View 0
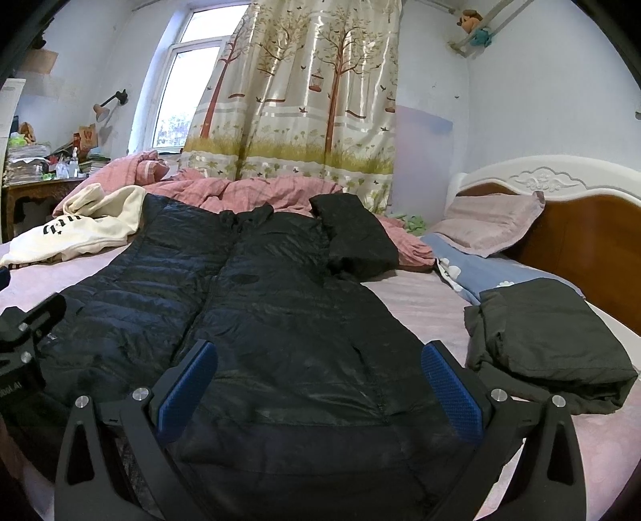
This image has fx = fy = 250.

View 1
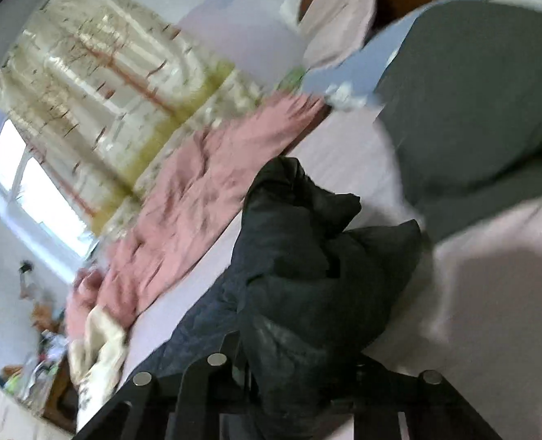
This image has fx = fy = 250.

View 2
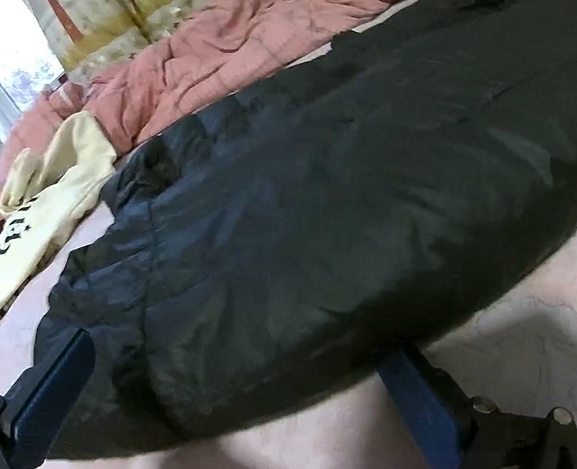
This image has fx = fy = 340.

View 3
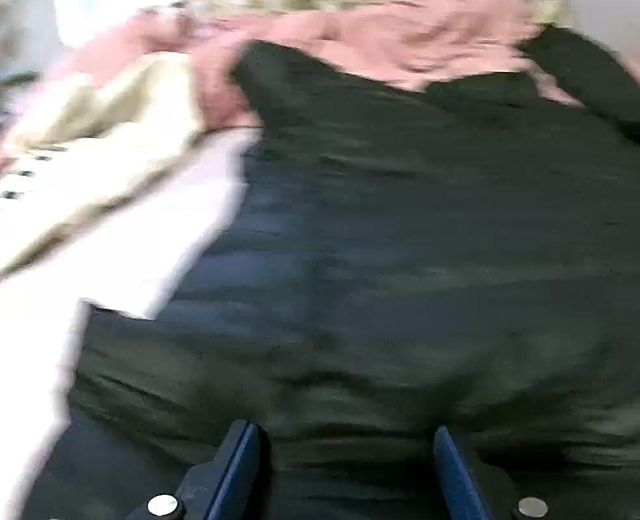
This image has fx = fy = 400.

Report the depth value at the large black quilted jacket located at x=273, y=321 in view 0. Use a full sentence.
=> The distance from the camera to the large black quilted jacket located at x=273, y=321 in view 0 is 286 mm.
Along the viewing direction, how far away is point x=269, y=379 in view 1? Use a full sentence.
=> Point x=269, y=379 in view 1 lies at roughly 68 mm from the camera.
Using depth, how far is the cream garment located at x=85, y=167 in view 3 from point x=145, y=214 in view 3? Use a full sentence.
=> A straight line from the cream garment located at x=85, y=167 in view 3 to point x=145, y=214 in view 3 would be 136 mm long.
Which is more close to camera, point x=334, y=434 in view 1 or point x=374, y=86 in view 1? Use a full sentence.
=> In the depth comparison of point x=334, y=434 in view 1 and point x=374, y=86 in view 1, the closer one is point x=334, y=434 in view 1.
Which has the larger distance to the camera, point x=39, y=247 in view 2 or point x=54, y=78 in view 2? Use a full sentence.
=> Between point x=54, y=78 in view 2 and point x=39, y=247 in view 2, the one that lies farther from the camera is point x=54, y=78 in view 2.
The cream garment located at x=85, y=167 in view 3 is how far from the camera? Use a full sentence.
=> The cream garment located at x=85, y=167 in view 3 lies at roughly 421 mm from the camera.
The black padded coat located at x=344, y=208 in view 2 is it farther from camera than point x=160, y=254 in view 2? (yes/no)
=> No
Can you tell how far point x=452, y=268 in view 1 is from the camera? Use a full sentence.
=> Point x=452, y=268 in view 1 is at a depth of 124 mm.
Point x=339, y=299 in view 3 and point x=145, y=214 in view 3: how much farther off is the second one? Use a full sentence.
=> The range offset of point x=145, y=214 in view 3 beyond point x=339, y=299 in view 3 is 190 mm.
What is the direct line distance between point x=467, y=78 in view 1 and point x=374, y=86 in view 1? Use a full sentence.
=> The actual distance between point x=467, y=78 in view 1 and point x=374, y=86 in view 1 is close to 312 mm.
